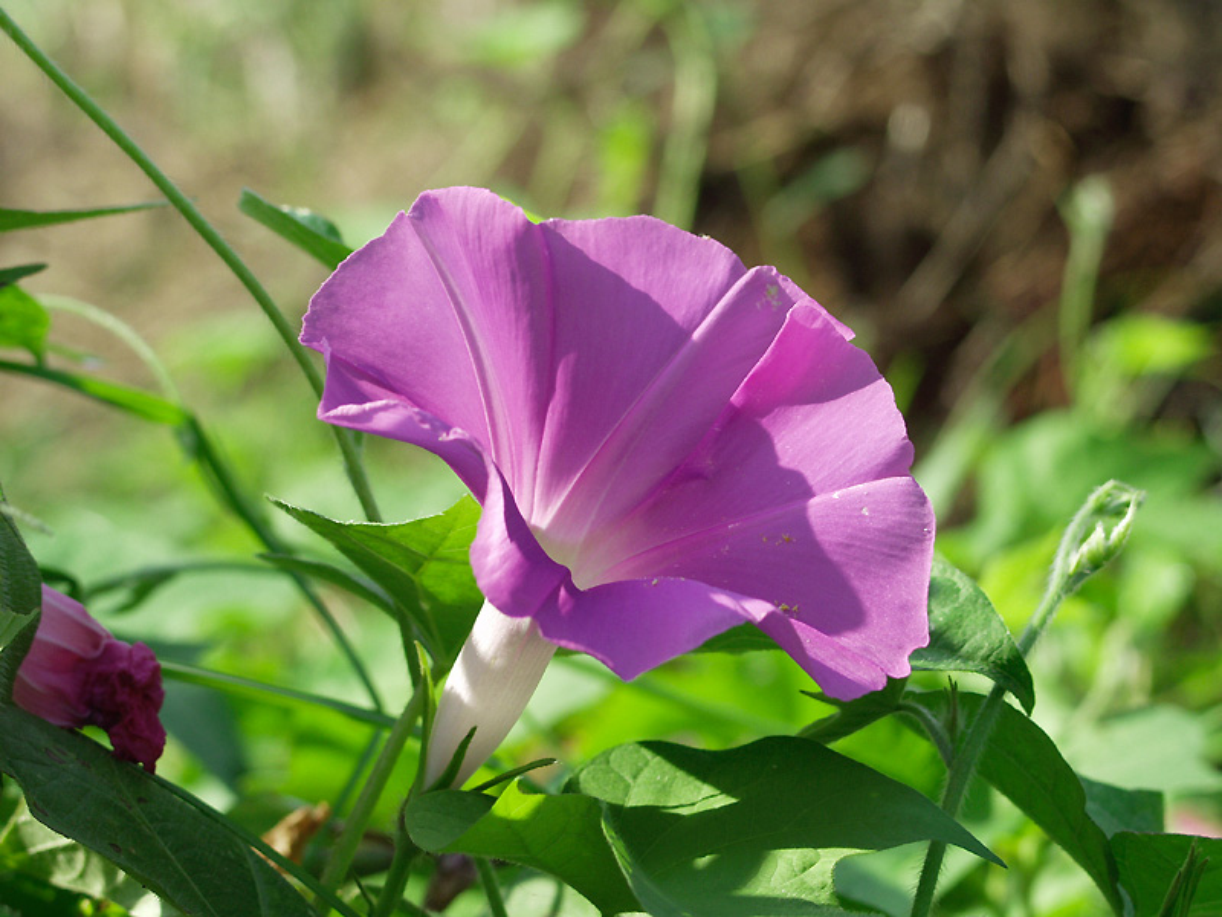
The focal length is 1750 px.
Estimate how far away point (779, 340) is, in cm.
18.6
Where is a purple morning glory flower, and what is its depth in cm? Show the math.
Pixel: (631, 445)
Edges: (342, 266), (924, 619)
Size in the image = √((924 - 342)² + (619 - 266)²) = 681 px
True size ≈ 7.2 cm
Depth = focal length × true size / size in the image = 1750 × 7.2 / 681 = 18.5 cm
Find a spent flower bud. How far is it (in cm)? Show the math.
Pixel: (92, 680)
Edges: (38, 628), (162, 748)
Size in the image = √((162 - 38)² + (748 - 628)²) = 173 px
True size ≈ 1.8 cm
Depth = focal length × true size / size in the image = 1750 × 1.8 / 173 = 18.2 cm
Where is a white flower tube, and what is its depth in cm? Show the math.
Pixel: (486, 690)
Edges: (429, 784), (524, 618)
Size in the image = √((524 - 429)² + (784 - 618)²) = 191 px
True size ≈ 2.0 cm
Depth = focal length × true size / size in the image = 1750 × 2.0 / 191 = 18.3 cm
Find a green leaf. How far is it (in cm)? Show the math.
Pixel: (414, 569)
Edges: (274, 500), (475, 615)
Size in the image = √((475 - 274)² + (615 - 500)²) = 232 px
True size ≈ 2.5 cm
Depth = focal length × true size / size in the image = 1750 × 2.5 / 232 = 18.9 cm
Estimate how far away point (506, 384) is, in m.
0.19
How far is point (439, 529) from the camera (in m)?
0.18
